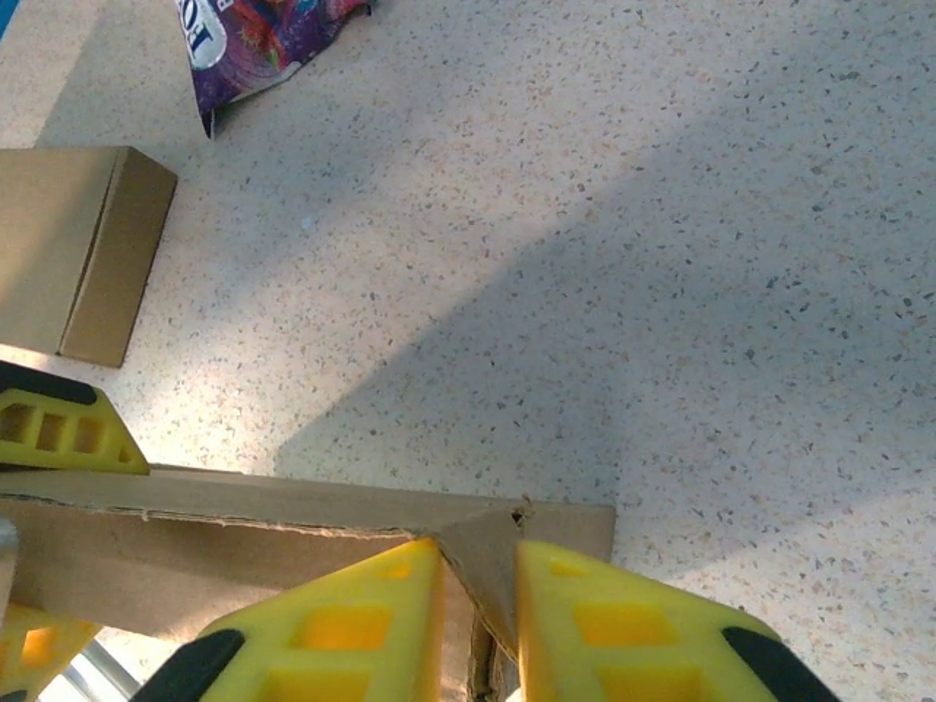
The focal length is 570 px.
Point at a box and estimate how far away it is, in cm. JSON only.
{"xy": [82, 211], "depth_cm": 36.7}
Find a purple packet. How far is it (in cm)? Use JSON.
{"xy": [249, 44], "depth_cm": 36.3}
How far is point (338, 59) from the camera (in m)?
0.364
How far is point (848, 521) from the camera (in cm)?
21.1
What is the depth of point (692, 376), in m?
0.243
